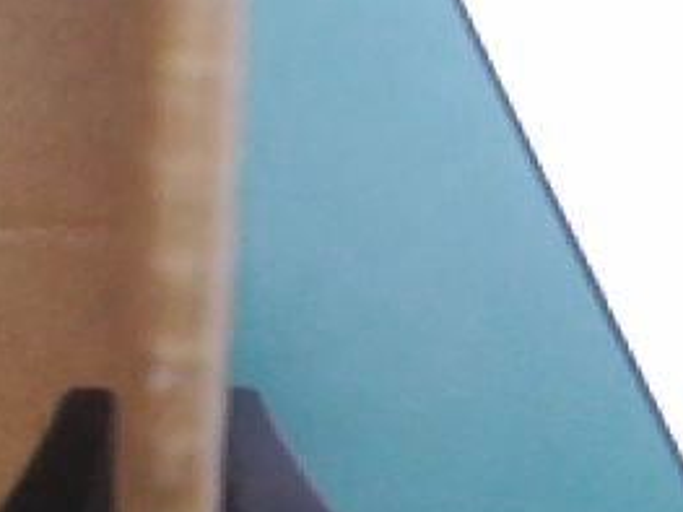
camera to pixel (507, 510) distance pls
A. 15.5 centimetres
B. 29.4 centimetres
B
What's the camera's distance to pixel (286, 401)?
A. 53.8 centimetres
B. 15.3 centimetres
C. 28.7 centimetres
C
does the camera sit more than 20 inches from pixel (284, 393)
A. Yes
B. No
B
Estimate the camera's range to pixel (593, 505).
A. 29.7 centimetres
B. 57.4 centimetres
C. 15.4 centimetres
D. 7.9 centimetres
A
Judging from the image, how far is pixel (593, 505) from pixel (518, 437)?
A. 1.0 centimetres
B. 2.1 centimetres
B
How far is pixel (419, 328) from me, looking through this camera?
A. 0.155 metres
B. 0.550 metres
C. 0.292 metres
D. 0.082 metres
C
